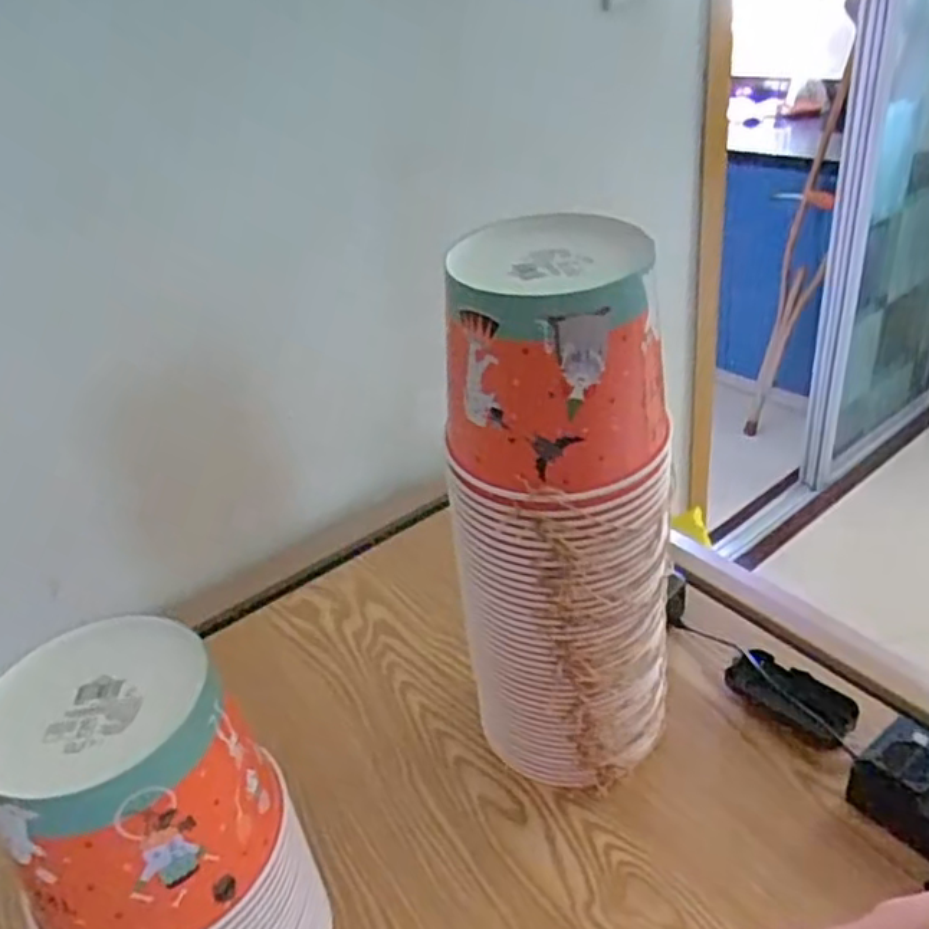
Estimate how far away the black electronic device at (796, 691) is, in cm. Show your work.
Edge pixels: (731, 662), (851, 732)
True size ≈ 12.2 cm
Size in pixels = √((851 - 731)² + (732 - 662)²) = 139 px
Focal length ≈ 810 px
Distance = focal length · true size / size in pixels = 810 · 12.2 / 139 = 71.1 cm
